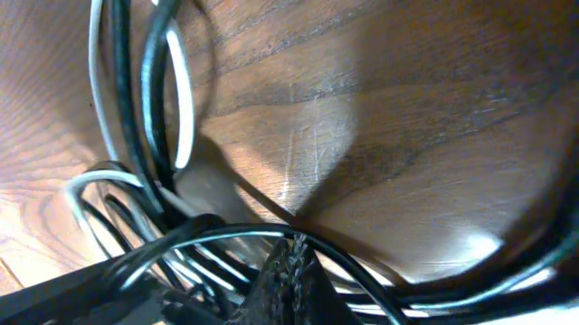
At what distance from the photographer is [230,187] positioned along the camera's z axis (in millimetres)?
108

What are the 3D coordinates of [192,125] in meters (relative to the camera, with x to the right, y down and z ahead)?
(-0.033, -0.012, 0.103)

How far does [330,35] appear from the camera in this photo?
6.6 cm

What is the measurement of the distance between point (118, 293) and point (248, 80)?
8.3 centimetres

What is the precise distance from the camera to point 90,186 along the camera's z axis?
17.7 centimetres

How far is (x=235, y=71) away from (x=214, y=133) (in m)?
0.025

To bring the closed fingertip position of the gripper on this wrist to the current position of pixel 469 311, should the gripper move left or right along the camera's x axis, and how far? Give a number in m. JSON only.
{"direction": "right", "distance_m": 0.049}

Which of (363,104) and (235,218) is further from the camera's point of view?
(235,218)

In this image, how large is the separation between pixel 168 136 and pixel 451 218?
0.098 metres

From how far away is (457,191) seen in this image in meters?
0.066

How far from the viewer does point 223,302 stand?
126 millimetres

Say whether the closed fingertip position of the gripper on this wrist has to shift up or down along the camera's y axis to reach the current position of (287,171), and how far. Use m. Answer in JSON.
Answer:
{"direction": "up", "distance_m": 0.032}

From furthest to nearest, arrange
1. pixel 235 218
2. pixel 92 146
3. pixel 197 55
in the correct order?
pixel 92 146, pixel 235 218, pixel 197 55

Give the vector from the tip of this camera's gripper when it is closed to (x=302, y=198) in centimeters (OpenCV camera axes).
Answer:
(0.5, -2.3, -0.3)

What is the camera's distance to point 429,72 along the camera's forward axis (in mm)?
58

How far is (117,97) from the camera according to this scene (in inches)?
4.57

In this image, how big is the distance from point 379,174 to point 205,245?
0.080 meters

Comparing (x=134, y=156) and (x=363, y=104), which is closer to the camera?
(x=363, y=104)

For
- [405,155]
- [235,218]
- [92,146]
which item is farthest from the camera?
[92,146]

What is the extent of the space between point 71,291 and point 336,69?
104mm

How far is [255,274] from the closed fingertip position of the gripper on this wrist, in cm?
3.0

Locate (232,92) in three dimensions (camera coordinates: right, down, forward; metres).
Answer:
(-0.016, -0.021, 0.088)

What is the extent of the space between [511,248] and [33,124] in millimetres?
253

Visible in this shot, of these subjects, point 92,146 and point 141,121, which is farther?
point 92,146

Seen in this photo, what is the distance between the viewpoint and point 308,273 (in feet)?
0.233

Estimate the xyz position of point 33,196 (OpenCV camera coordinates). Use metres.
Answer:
(-0.235, 0.033, 0.269)

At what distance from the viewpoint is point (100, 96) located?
128 millimetres
